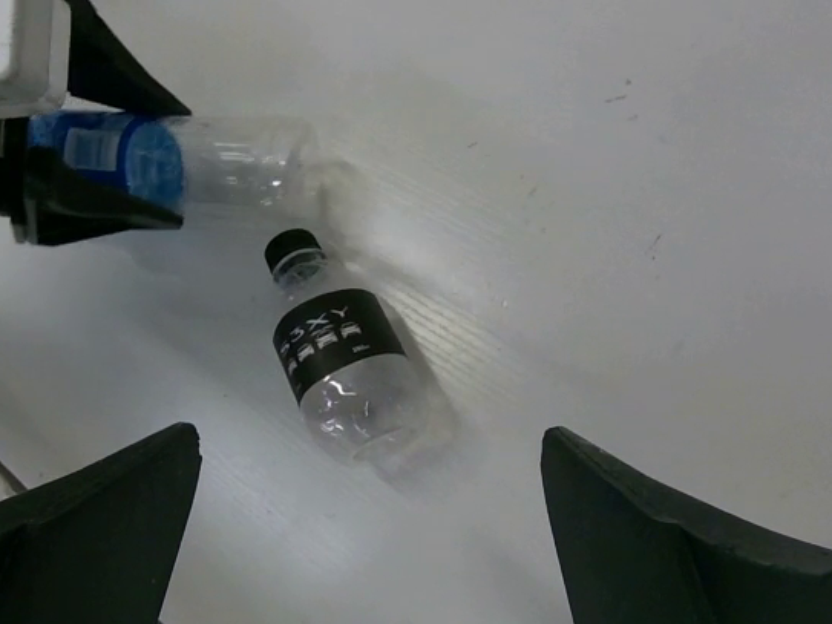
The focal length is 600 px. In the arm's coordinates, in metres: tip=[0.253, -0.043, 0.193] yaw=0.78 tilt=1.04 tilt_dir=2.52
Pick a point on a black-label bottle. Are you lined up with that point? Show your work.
Black-label bottle: at (347, 382)
Spot straight below the gripper: (473, 445)
Error right in the picture: about -0.051 m
Error up in the picture: about 0.029 m
Picture right, in the arm's axes = (cos(yaw), sin(yaw)) = (cos(0.78), sin(0.78)) = (0.711, 0.703)
Picture up, in the arm's axes = (-sin(yaw), cos(yaw)) = (-0.703, 0.711)
Move = error right * picture right + error up * picture up = -0.051 * (0.711, 0.703) + 0.029 * (-0.703, 0.711) = (-0.057, -0.015) m
Target = tip + move = (0.253, -0.043) + (-0.057, -0.015) = (0.196, -0.058) m
Distance to move = sqrt((-0.057)^2 + (-0.015)^2) = 0.059 m
Lined up (within 0.02 m)? 0.059 >= 0.02, so no
